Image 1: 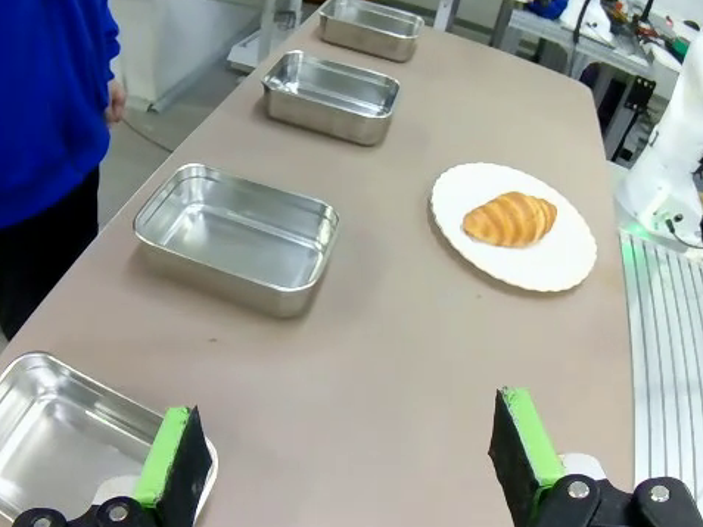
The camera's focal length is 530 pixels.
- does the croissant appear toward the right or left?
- Right
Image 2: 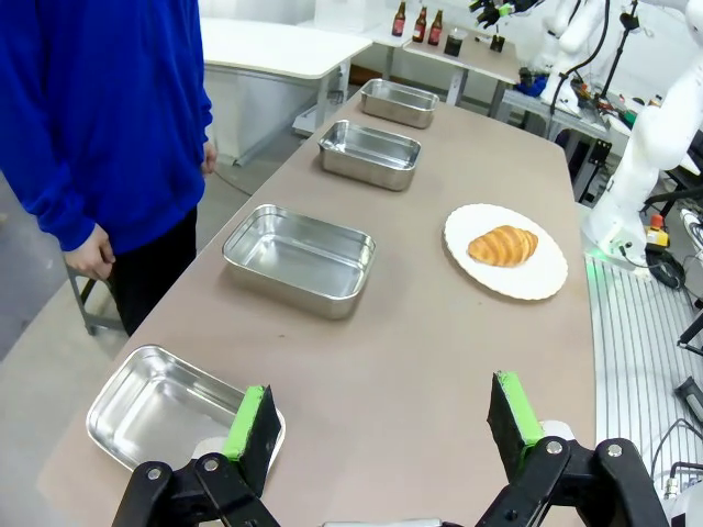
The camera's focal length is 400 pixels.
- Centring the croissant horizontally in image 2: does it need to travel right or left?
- Left
